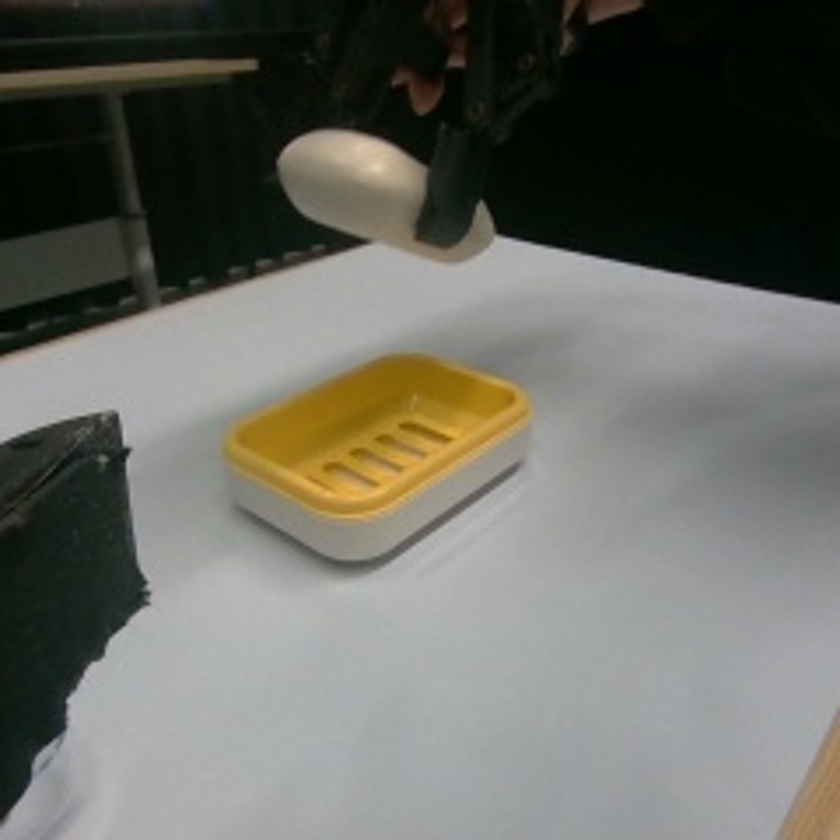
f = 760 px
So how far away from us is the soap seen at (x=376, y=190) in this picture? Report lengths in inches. I'd say 9.8 inches.
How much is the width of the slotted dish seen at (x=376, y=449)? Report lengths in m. About 0.136 metres.
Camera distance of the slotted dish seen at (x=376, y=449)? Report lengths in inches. The depth is 14.6 inches.
